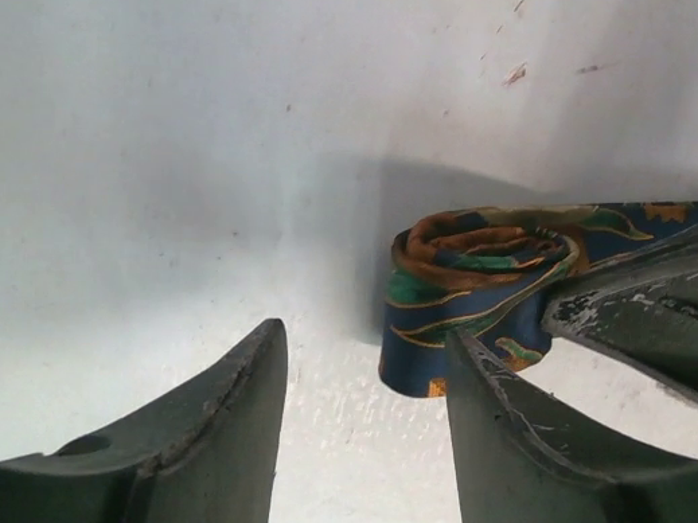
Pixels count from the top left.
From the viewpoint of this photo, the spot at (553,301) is 17.3 centimeters away.
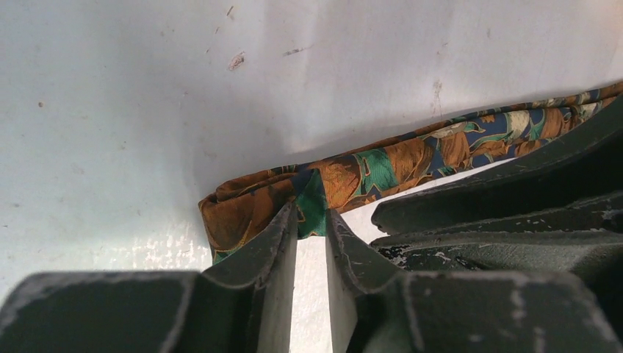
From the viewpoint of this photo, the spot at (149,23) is 12.1 centimeters away.
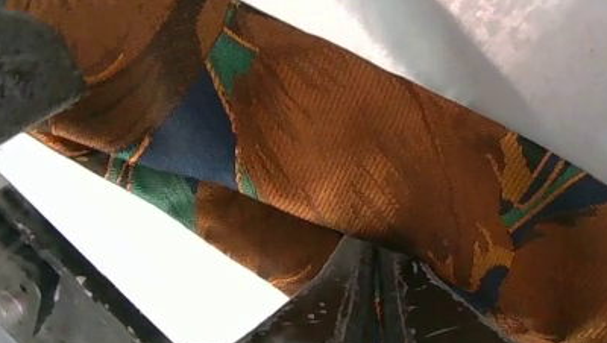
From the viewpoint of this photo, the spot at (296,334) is 8.6 centimeters away.
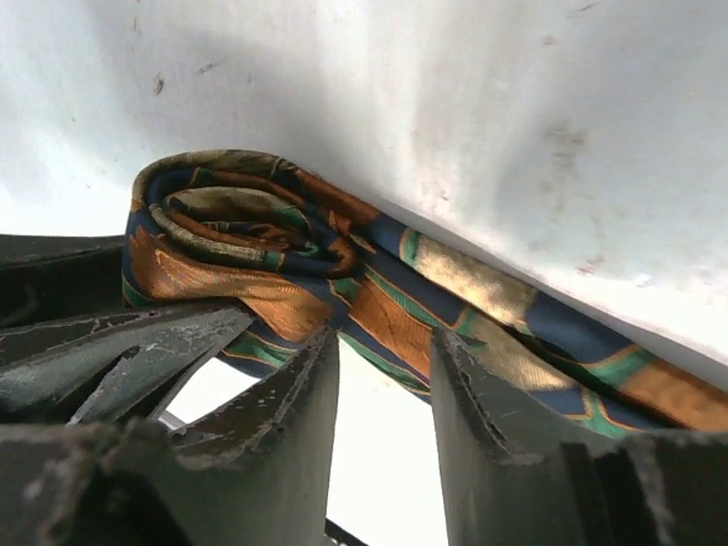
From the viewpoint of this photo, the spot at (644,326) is 14.0 centimeters away.
